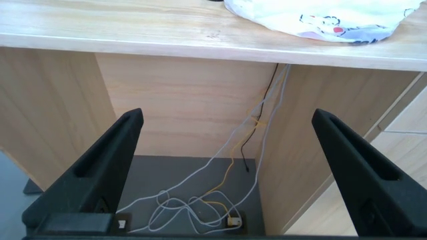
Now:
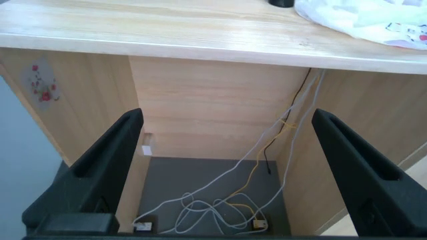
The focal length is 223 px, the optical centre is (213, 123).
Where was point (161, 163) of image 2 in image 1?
[139, 161]
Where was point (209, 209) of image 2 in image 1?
[184, 207]
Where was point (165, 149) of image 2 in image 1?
[143, 147]
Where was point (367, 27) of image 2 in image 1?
[281, 18]
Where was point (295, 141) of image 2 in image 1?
[268, 138]
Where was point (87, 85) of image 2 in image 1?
[38, 81]
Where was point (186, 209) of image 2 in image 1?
[161, 206]
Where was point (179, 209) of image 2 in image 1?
[153, 207]
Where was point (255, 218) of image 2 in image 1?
[229, 215]
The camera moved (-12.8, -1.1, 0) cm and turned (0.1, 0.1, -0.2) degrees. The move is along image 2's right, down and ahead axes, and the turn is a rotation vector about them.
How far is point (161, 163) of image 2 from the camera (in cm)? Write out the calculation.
Same point in image 1: (139, 161)
Lens distortion: small
Corrected for the turn = (139, 161) rotated by (-0.1, -0.1, 0.2) degrees = (138, 161)
Parallax in x = 138 - 161 = -23 px
Pixels from centre = 138 - 213 = -75 px
Depth = (focal length × move right - pixels from centre × move ahead) / parallax = (223 × (-12.8) - (-75) × 0) / (-23) = (-2854.4 - 0) / (-23) = -2854.4 / (-23) = 124.1 cm
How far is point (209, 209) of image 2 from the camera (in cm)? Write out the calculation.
Same point in image 1: (184, 207)
Lens distortion: small
Corrected for the turn = (184, 207) rotated by (-0.1, -0.1, 0.2) degrees = (183, 207)
Parallax in x = 183 - 209 = -26 px
Pixels from centre = 183 - 213 = -30 px
Depth = (focal length × move right - pixels from centre × move ahead) / parallax = (223 × (-12.8) - (-30) × 0) / (-26) = (-2854.4 - 0) / (-26) = -2854.4 / (-26) = 109.8 cm
